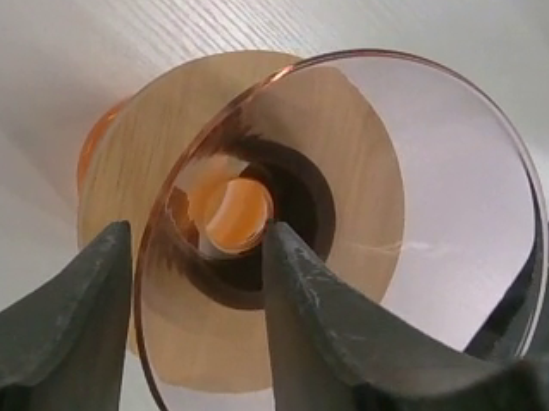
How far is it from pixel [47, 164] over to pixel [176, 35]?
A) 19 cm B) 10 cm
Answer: B
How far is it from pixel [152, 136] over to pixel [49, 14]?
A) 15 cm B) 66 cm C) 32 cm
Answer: A
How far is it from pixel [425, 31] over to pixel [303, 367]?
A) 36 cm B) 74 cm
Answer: A
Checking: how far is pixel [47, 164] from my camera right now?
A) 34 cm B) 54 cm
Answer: A
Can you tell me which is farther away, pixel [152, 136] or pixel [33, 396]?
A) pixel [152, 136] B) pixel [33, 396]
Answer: A
